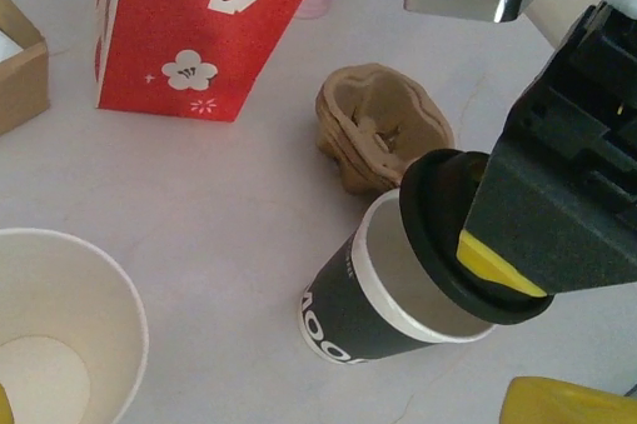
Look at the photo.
If I poke the white paper cup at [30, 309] on its right side, will it slide toward the centre of the photo?
no
I want a half-size crop that includes the white paper cup. Which half do I discard, left or right?
right
